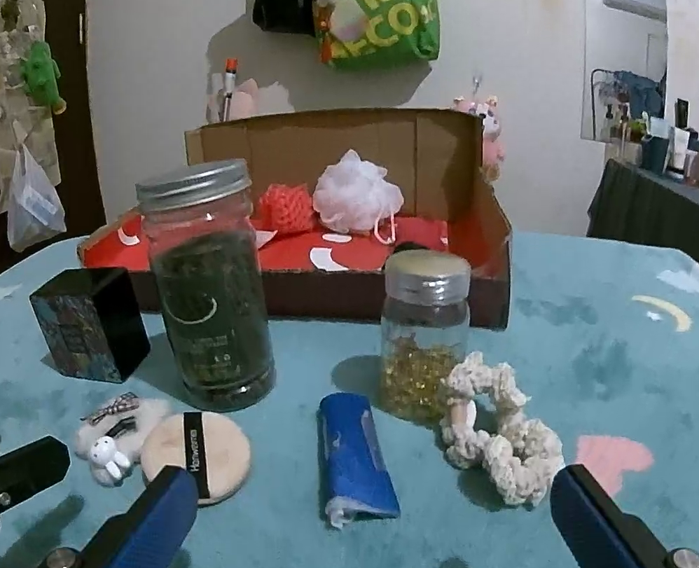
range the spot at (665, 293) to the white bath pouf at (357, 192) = 34.1 centimeters.
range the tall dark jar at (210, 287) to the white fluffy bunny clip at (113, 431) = 9.5 centimeters.
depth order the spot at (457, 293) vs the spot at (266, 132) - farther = The spot at (266, 132).
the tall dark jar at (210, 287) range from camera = 19.7 centimeters.
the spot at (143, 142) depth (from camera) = 142.4 centimeters.
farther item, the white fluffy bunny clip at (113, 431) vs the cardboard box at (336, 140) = The cardboard box.
